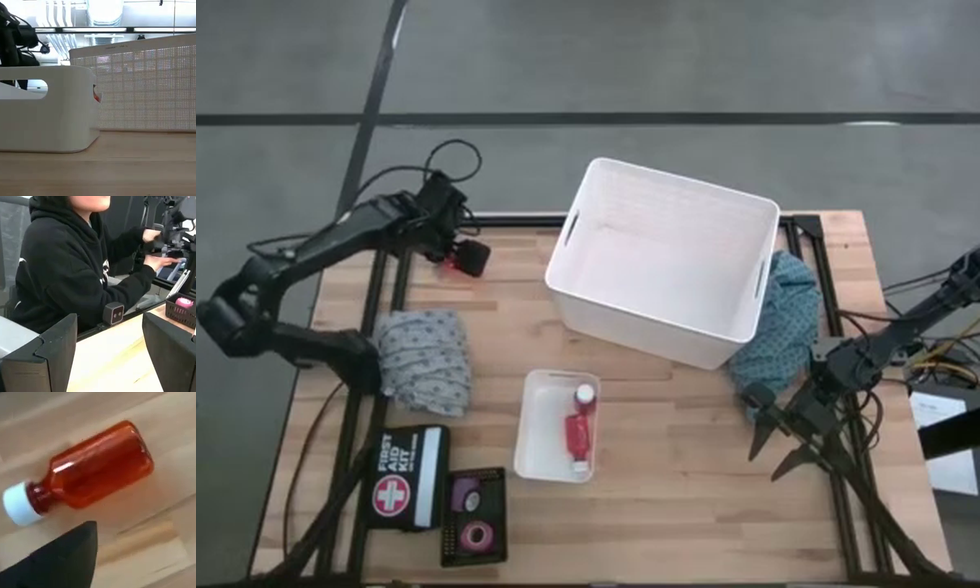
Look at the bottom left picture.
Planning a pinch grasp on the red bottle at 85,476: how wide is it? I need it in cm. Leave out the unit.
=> 4.3
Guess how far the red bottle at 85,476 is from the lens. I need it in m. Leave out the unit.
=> 0.199
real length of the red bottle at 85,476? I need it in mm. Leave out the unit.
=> 107
